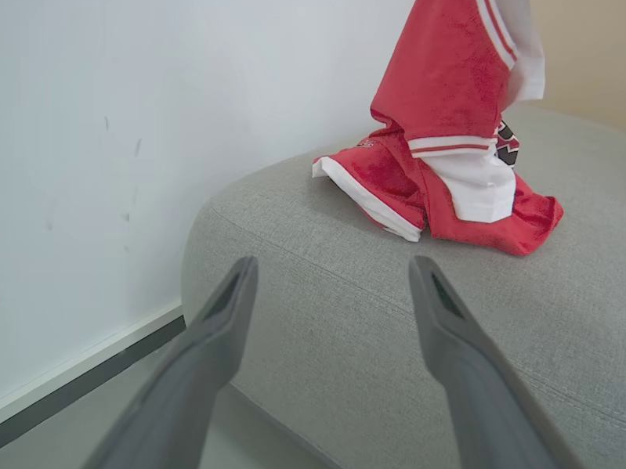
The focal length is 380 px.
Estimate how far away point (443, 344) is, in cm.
8.7
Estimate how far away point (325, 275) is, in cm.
37.0
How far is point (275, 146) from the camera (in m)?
0.715
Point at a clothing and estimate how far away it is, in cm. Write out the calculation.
Pixel: (467, 65)
Endpoints: (408, 239), (534, 29)
Apparent span = √((534 - 408)² + (239 - 29)²) = 245 px
Actual span ≈ 20.7 cm
Distance = focal length · actual span / apparent span = 380 · 20.7 / 245 = 32.1 cm
